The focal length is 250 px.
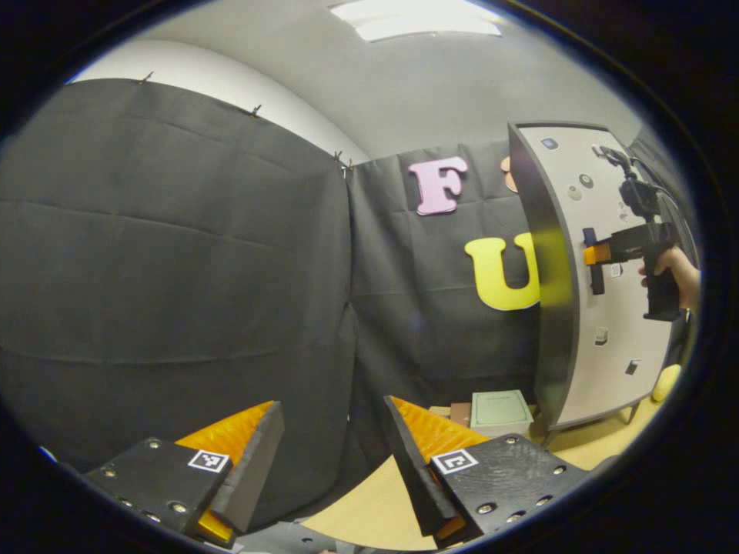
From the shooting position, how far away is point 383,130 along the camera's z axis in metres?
2.582

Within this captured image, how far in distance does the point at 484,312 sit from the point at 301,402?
796 millimetres

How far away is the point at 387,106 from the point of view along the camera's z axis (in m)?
2.129

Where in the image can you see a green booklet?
(499, 410)

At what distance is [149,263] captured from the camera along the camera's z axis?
1.486 ft

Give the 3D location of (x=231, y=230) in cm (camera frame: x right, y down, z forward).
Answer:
(-44.8, -17.7, 70.1)

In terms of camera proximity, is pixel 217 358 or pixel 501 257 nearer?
pixel 217 358

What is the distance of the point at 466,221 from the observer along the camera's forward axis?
1031mm

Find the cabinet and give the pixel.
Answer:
(599,308)

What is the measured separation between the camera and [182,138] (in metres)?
0.544

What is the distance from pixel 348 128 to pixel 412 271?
2600 millimetres

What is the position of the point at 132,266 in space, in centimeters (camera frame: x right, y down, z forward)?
(-59.6, -3.2, 40.5)

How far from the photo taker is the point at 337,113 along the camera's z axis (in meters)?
2.280

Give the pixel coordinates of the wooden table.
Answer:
(366, 515)

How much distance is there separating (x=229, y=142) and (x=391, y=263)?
0.933 meters

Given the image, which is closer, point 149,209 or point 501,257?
point 149,209

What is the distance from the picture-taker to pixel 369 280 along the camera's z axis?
1.136m

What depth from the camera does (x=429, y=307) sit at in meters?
1.006

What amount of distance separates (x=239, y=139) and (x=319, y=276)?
0.773 meters

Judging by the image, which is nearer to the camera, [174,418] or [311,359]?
[174,418]
